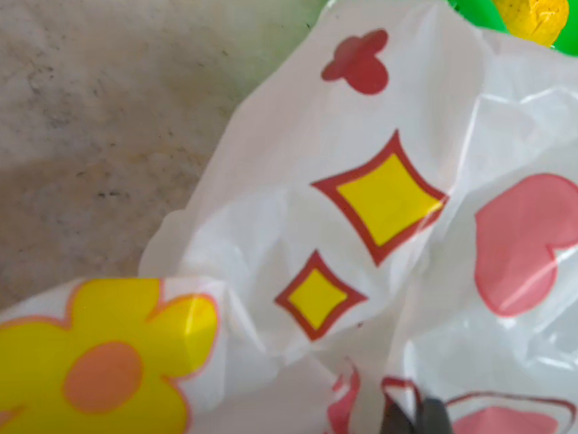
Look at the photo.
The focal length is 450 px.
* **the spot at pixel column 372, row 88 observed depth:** 3.7 in
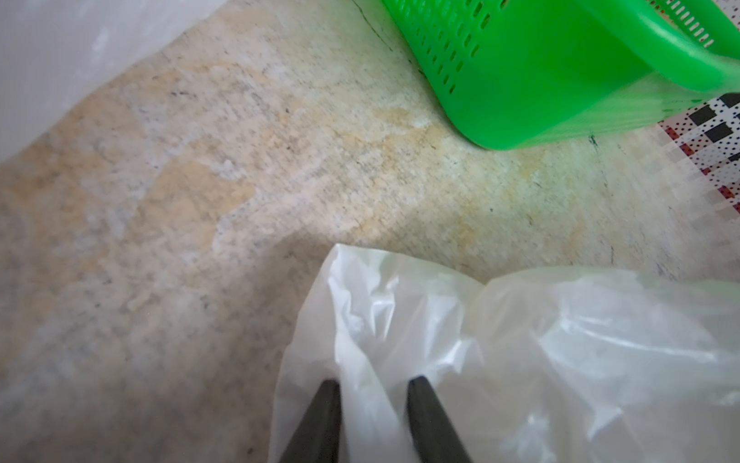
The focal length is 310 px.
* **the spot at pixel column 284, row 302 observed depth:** 4.2 in
